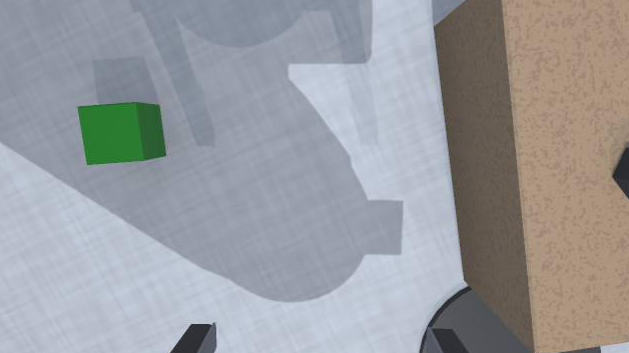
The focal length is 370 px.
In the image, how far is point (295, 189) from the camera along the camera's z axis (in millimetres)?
171

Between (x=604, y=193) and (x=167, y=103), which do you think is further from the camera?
(x=167, y=103)

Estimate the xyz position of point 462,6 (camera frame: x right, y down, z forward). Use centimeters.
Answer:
(5.2, -6.0, 12.9)

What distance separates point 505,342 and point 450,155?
96mm

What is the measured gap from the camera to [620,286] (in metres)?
0.114

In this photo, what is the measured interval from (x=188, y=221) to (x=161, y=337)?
0.202 ft

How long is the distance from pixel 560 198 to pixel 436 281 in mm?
81

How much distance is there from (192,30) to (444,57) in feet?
0.358

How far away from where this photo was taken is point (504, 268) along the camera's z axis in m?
0.130

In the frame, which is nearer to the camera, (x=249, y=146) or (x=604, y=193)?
(x=604, y=193)

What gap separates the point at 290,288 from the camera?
7.01 inches

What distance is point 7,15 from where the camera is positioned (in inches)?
6.35

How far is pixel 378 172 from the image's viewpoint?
6.68 inches

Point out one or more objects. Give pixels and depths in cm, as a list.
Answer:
- block (121, 132): 14.5 cm
- box (544, 162): 10.9 cm

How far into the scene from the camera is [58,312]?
18.1cm

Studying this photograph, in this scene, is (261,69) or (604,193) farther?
(261,69)

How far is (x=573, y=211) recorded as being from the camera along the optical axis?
111 mm

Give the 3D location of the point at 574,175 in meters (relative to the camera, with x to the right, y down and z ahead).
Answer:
(0.078, 0.000, 0.109)
